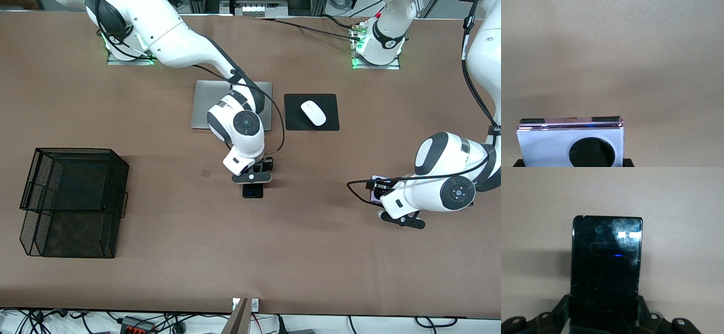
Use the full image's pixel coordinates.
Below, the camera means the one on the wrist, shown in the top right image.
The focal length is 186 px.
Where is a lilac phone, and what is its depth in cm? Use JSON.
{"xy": [571, 154], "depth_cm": 12.7}
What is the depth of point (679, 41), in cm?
23.4
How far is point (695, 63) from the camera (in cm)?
24.7
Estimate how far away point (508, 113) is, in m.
0.250
